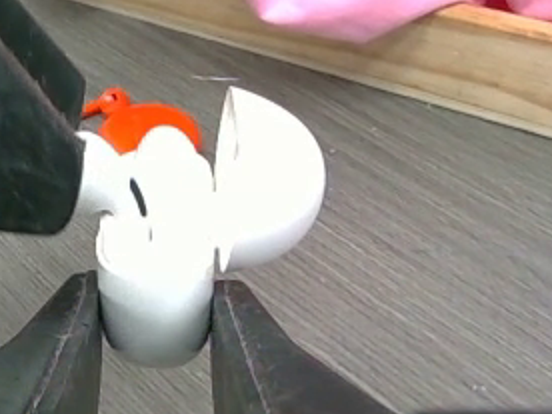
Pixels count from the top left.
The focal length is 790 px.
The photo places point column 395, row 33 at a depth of 397 millimetres.
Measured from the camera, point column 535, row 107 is 391 millimetres away.
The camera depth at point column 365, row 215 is 358 millimetres.
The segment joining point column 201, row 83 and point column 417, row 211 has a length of 138 millimetres.
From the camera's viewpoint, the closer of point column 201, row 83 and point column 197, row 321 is point column 197, row 321.
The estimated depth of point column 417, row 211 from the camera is 360 millimetres.
